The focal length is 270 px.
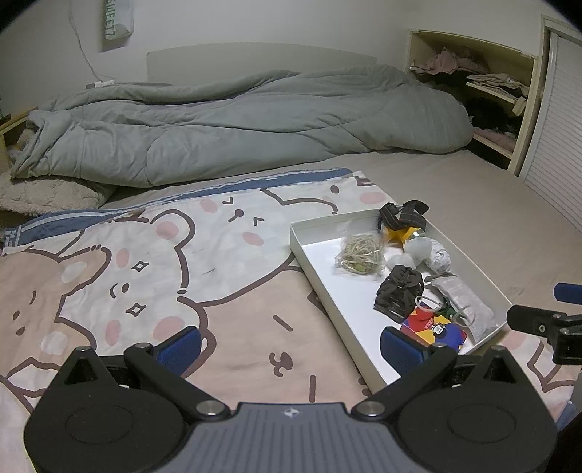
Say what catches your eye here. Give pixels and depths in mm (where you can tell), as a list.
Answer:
- tray [328, 295]: 348 mm
- bear-print sheet [146, 262]: 442 mm
- fluffy pillow [47, 193]

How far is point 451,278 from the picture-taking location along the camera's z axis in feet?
1.319

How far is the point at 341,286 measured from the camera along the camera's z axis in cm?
41.5

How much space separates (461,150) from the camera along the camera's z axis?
110.3 centimetres

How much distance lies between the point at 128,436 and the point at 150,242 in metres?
0.496

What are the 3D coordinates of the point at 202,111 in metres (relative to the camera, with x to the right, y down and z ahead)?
(-0.276, -0.399, 0.766)

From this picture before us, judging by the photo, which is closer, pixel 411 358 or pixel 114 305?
pixel 411 358

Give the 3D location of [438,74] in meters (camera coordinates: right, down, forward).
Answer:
(0.783, -0.904, 1.124)

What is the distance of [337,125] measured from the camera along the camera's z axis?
2.762ft

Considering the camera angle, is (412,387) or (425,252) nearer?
(412,387)

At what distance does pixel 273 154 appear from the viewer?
76.7cm

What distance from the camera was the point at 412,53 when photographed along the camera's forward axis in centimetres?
125.5

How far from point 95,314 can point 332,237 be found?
443 mm

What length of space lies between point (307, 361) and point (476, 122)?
1.495m

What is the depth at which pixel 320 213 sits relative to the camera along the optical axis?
58.7cm

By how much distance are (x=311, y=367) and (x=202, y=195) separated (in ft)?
1.470

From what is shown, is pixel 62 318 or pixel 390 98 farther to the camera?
pixel 390 98

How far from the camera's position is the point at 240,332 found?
13.42 inches
